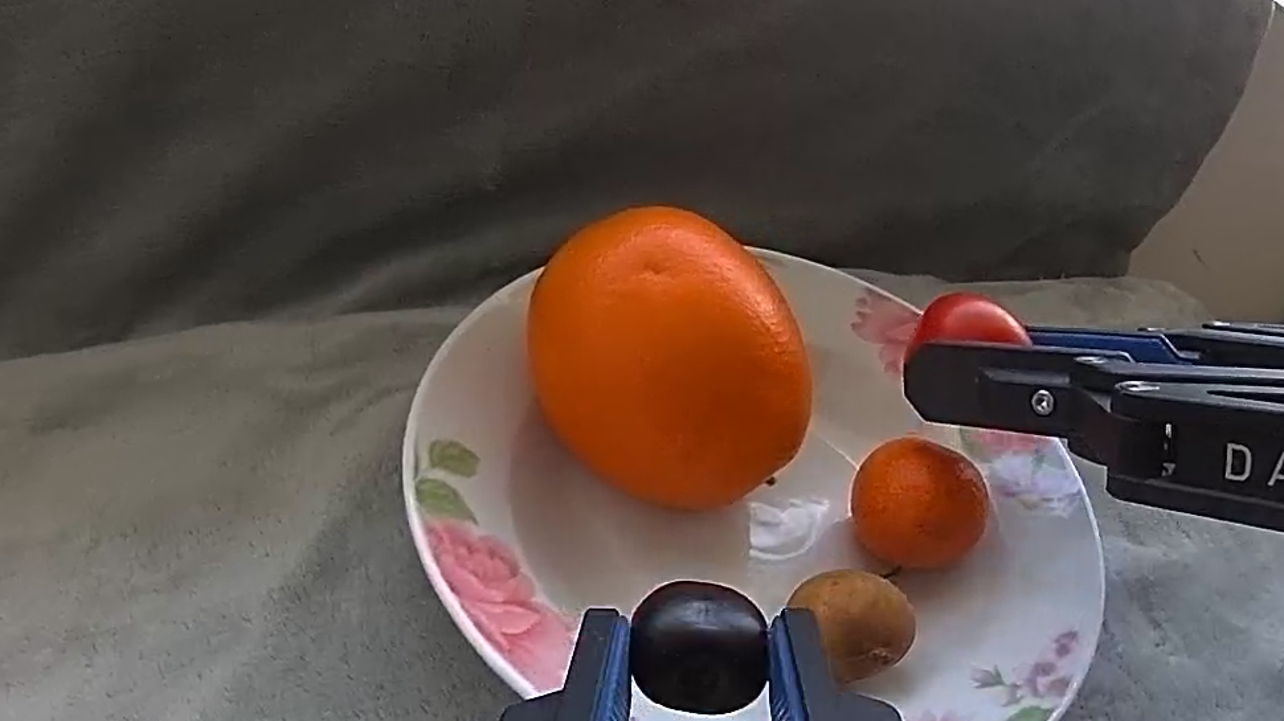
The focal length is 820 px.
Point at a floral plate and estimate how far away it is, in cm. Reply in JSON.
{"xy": [1062, 605], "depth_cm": 19.0}
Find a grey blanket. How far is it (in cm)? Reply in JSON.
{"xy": [122, 539], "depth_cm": 16.5}
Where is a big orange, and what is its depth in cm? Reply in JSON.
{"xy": [671, 356], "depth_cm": 17.8}
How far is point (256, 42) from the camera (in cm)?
19.5
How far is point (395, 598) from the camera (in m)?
0.18
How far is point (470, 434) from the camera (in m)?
0.19
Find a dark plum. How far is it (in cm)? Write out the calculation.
Location: (698, 664)
Edges: (698, 582), (698, 715)
Size in the image = 715 - 582 = 133 px
Physical size ≈ 2.1 cm
Depth = focal length × physical size / size in the image = 820 × 2.1 / 133 = 12.9 cm
